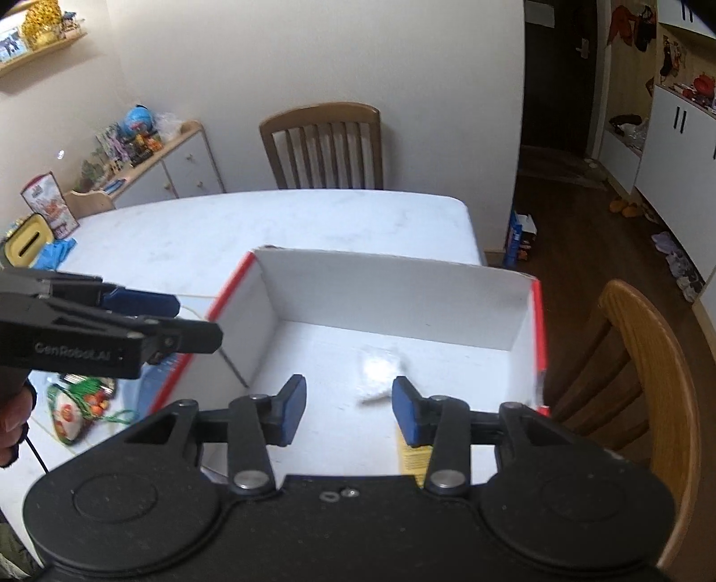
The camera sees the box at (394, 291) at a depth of 0.32 m.
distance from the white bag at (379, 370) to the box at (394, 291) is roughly 0.08 m
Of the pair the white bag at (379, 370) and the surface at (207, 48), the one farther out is the surface at (207, 48).
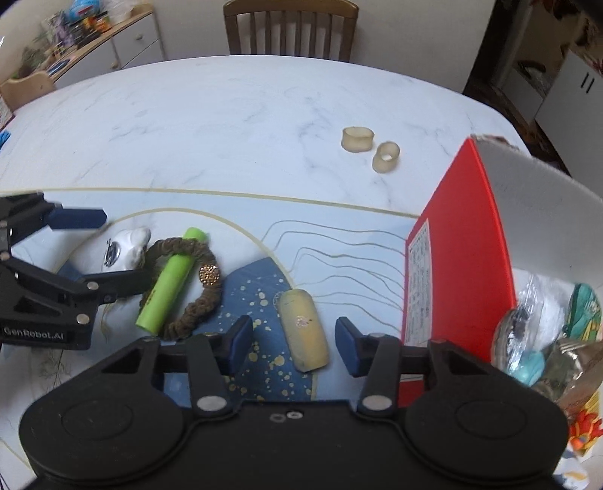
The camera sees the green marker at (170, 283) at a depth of 0.17 m.
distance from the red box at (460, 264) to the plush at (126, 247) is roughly 0.20 m
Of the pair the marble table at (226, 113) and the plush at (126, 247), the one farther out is the marble table.
